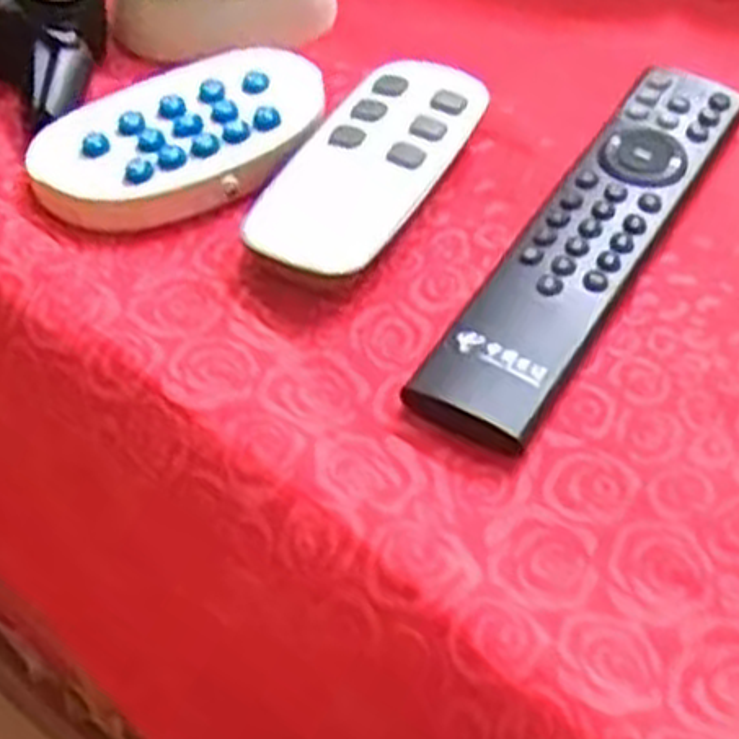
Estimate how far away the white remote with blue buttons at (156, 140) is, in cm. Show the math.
Edge pixels: (34, 199), (324, 82)
True size ≈ 11.5 cm
Apparent size = √((324 - 34)² + (199 - 82)²) = 313 px
Focal length ≈ 1230 px
Distance from the camera = focal length · true size / apparent size = 1230 · 11.5 / 313 = 45.2 cm
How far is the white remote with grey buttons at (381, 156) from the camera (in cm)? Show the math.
Edge pixels: (454, 67), (286, 267)
True size ≈ 9.3 cm
Apparent size = √((454 - 286)² + (267 - 67)²) = 261 px
Distance from the camera = focal length · true size / apparent size = 1230 · 9.3 / 261 = 43.8 cm
